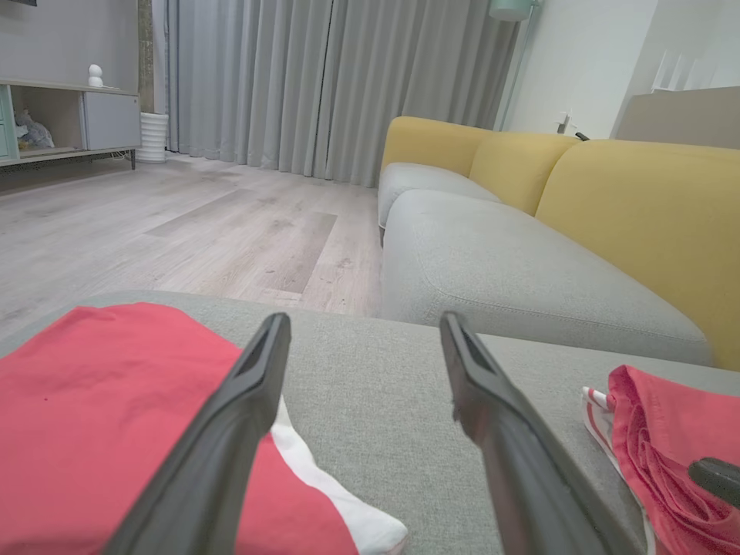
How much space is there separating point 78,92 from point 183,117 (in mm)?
1477

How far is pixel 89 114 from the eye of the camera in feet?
6.66

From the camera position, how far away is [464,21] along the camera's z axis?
3.12 metres

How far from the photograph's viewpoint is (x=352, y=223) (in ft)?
7.32

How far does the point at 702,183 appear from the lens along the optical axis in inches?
32.65

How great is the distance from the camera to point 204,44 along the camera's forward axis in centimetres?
316.7

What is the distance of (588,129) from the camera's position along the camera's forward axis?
1868 mm

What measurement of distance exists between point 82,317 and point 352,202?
8.425 ft

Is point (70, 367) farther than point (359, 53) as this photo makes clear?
No

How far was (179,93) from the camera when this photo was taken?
3292 mm

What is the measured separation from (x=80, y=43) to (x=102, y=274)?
2043mm

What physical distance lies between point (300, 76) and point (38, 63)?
1839mm

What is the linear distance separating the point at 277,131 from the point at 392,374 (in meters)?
3.50

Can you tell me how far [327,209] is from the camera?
96.41 inches

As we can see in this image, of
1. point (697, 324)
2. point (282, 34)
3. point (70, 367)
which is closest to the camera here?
point (70, 367)

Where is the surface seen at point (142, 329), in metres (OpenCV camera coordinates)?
(-0.159, 0.037, 0.258)

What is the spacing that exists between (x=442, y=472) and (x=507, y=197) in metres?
1.83

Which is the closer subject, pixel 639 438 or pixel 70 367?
pixel 70 367

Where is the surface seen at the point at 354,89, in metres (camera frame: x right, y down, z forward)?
(-0.134, -1.613, 3.298)

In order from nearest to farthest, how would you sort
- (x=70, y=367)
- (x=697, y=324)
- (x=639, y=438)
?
(x=70, y=367), (x=639, y=438), (x=697, y=324)

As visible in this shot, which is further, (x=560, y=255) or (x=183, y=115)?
(x=183, y=115)

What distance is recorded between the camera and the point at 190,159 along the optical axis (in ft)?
10.77

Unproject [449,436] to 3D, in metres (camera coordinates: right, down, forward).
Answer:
(0.055, 0.111, 0.257)
